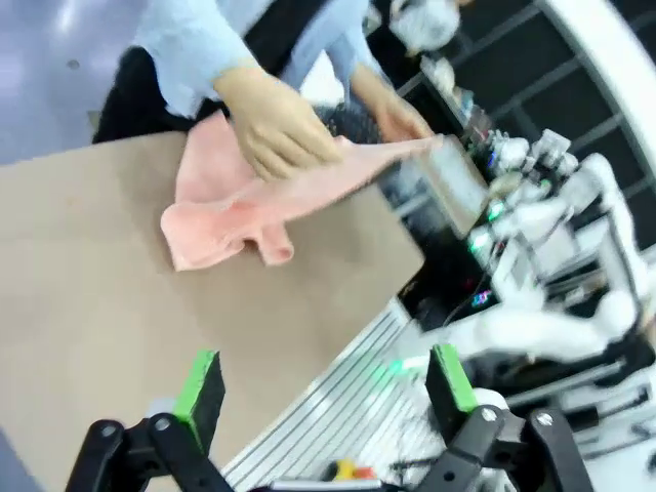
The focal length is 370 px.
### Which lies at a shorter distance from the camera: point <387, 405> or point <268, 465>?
Point <268, 465>.

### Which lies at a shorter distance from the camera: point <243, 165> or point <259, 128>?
Point <259, 128>.

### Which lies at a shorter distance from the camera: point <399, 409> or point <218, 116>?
Point <218, 116>.

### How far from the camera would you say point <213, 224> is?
68.6cm.

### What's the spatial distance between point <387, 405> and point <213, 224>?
71.0cm.

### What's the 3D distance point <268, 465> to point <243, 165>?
66.7cm.

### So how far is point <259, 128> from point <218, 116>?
43.7cm.

